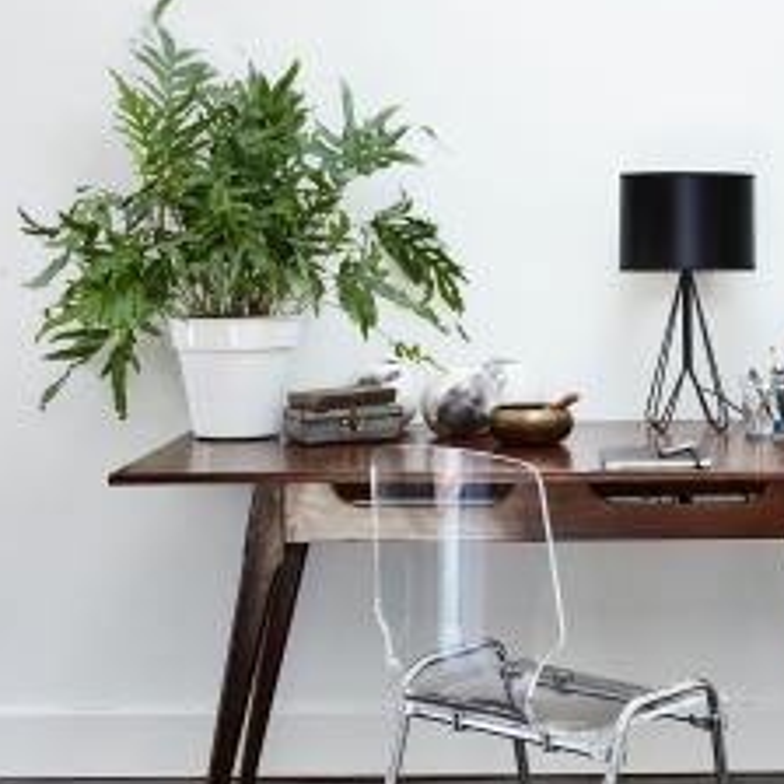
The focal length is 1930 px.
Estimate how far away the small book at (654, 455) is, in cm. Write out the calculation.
Opposite edges: (599, 458), (709, 456)
Real size ≈ 22.9 cm
Apparent size = √((709 - 599)² + (458 - 456)²) = 110 px
Depth = focal length × real size / apparent size = 1930 × 22.9 / 110 = 401.8 cm
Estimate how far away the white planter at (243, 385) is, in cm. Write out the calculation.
Opposite edges: (169, 334), (302, 334)
Real size ≈ 29.7 cm
Apparent size = 302 - 169 = 133 px
Depth = focal length × real size / apparent size = 1930 × 29.7 / 133 = 431.0 cm
